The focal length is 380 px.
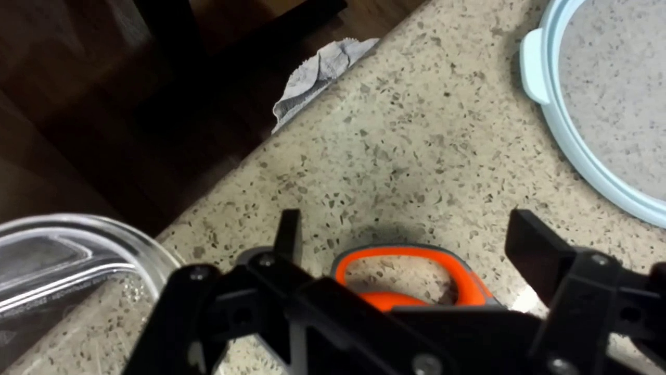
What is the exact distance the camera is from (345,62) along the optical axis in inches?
11.92

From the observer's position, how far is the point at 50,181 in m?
0.75

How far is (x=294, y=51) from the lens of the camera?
1138 mm

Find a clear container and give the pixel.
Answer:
(117, 236)

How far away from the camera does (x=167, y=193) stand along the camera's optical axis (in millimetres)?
1006

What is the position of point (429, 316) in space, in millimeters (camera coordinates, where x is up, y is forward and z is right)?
(-32, 94, 23)

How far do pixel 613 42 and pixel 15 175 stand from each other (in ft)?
2.81

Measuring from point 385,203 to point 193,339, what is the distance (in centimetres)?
13.4

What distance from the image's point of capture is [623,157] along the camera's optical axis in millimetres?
229

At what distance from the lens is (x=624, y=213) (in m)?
0.22

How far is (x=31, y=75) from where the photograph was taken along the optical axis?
1000mm

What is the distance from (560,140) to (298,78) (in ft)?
0.66

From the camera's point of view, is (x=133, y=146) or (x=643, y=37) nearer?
(x=643, y=37)

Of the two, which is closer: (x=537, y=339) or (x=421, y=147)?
(x=537, y=339)

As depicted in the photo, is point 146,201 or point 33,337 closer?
point 33,337

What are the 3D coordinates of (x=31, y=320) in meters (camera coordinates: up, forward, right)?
(-0.059, 0.170, -0.135)

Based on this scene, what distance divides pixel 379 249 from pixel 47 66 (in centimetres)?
118.6

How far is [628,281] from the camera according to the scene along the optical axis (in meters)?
0.11
